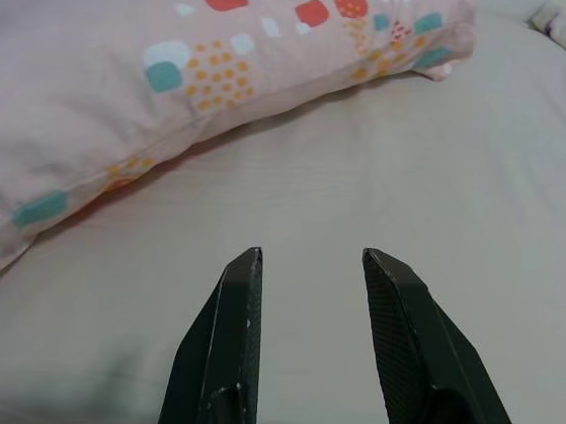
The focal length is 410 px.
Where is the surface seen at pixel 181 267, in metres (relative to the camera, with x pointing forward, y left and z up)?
(0.301, 0.074, -0.040)

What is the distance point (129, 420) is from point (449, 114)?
16.81 inches

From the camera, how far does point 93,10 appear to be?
284 mm

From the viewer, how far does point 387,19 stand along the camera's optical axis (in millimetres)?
390

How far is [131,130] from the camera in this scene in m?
0.279

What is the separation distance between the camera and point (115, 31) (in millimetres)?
280

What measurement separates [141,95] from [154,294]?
5.43 inches

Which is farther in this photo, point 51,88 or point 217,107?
point 217,107

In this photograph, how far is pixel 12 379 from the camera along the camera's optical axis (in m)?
0.255

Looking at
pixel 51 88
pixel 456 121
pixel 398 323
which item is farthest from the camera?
pixel 456 121

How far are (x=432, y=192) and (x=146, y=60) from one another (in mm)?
266

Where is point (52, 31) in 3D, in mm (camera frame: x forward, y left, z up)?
(265, 151, 118)

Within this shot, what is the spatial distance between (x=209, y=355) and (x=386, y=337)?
0.041 meters

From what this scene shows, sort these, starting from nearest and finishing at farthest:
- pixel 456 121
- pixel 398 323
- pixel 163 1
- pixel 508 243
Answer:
pixel 398 323 → pixel 163 1 → pixel 508 243 → pixel 456 121

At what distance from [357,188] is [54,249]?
0.248 metres

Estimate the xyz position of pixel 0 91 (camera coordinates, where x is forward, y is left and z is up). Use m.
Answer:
(0.238, 0.166, 0.071)

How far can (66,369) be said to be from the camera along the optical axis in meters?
0.258

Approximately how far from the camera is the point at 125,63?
27.6cm

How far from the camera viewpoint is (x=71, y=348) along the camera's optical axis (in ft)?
0.864

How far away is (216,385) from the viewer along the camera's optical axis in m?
0.068

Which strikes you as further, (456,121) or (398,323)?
(456,121)

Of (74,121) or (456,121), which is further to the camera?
(456,121)

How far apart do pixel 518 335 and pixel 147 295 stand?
0.265 meters
